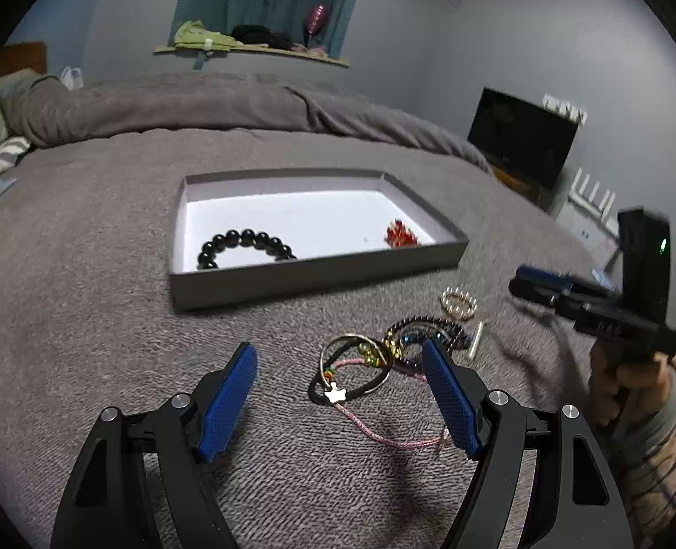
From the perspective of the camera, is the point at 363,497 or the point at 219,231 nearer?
the point at 363,497

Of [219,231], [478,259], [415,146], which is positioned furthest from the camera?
[415,146]

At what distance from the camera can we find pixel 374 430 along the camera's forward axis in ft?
0.44

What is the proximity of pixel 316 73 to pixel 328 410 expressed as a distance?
2.44m

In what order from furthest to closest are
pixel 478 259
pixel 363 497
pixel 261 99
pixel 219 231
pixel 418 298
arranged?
1. pixel 261 99
2. pixel 478 259
3. pixel 219 231
4. pixel 418 298
5. pixel 363 497

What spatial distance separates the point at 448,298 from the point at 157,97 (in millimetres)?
823

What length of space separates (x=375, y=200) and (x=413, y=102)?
2.39 m

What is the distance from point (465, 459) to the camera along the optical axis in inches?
4.68

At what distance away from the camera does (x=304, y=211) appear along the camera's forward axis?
321mm

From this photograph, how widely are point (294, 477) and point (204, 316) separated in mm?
125

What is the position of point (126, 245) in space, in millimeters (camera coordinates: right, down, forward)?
(-208, -28, 209)

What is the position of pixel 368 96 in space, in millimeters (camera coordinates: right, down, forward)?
(280, -1641, 2125)

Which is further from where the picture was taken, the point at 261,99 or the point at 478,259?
the point at 261,99

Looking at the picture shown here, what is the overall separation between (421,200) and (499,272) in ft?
0.46

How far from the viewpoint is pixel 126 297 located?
6.61 inches

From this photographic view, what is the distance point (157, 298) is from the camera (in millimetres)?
178

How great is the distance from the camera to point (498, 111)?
127.0cm

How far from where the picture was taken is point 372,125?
734 millimetres

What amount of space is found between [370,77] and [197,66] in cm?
148.4

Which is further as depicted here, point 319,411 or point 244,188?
point 244,188

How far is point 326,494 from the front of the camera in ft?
0.32

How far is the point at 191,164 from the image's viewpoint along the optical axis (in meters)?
0.39

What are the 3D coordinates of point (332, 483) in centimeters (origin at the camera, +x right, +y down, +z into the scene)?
(-0.3, 10.0, 10.3)
